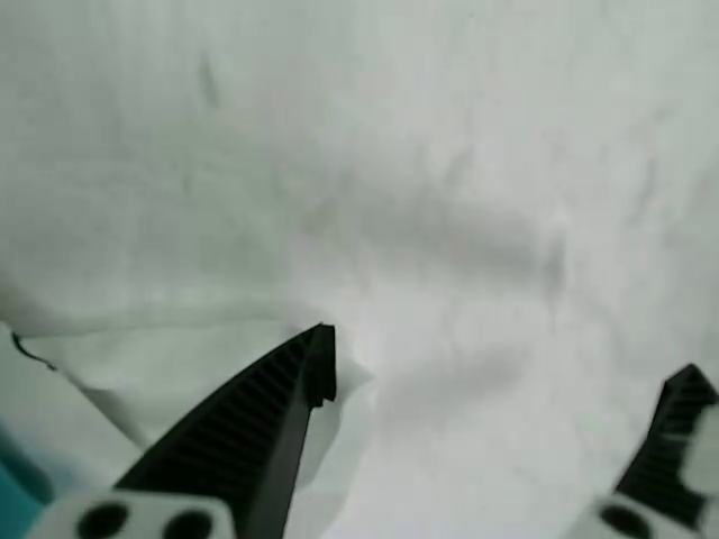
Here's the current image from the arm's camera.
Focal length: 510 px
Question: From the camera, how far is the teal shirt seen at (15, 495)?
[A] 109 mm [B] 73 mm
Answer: A

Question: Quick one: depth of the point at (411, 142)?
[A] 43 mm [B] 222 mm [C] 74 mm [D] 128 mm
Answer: D

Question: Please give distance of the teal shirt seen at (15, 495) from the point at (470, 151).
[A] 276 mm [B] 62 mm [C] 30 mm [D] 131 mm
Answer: D

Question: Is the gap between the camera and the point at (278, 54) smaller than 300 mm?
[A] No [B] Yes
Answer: B

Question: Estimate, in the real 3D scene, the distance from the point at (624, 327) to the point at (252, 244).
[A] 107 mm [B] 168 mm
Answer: A

